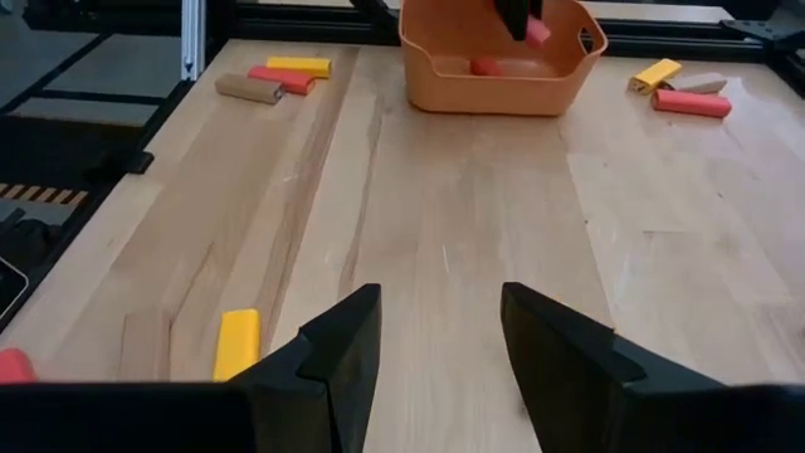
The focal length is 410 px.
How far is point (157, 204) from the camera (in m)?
0.351
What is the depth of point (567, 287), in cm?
30.1
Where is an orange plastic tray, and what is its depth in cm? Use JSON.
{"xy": [454, 32], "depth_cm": 49.1}
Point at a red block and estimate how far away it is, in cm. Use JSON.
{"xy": [297, 81], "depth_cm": 46.0}
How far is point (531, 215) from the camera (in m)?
0.347
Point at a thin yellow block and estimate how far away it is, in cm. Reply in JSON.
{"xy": [663, 69], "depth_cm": 48.2}
